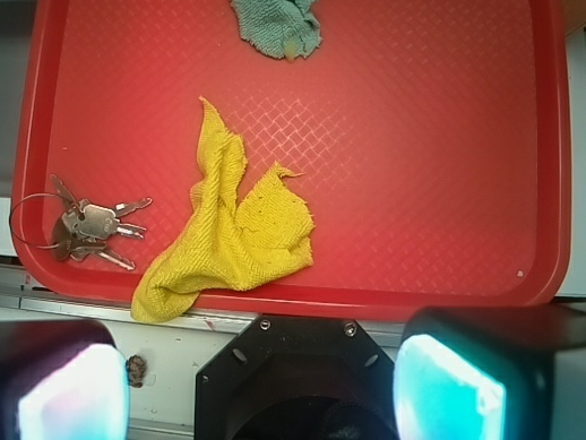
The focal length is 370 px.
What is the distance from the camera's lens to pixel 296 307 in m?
0.278

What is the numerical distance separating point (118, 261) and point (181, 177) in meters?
0.084

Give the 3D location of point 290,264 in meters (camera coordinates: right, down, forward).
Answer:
(-0.002, 0.031, 0.269)

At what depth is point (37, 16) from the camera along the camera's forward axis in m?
0.275

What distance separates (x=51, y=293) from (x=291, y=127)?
24.0 cm

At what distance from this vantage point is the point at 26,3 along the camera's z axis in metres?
0.293

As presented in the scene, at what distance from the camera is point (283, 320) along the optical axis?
0.915 feet

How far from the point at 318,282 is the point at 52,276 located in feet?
0.682

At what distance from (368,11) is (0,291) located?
1.280 feet

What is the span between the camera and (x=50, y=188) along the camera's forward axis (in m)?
0.284

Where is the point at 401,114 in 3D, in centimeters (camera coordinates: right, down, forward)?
(8.7, -8.5, 30.7)

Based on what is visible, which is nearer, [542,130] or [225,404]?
[225,404]

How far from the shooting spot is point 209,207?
24.4cm

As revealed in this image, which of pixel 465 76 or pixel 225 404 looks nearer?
pixel 225 404

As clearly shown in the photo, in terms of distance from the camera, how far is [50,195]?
0.281m

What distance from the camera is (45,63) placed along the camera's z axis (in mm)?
279

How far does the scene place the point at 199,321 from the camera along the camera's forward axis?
28.8 centimetres

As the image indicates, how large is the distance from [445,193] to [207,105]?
0.201m

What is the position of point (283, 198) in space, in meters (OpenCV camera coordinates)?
(-0.007, -0.016, 0.289)

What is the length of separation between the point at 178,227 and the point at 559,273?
0.302m
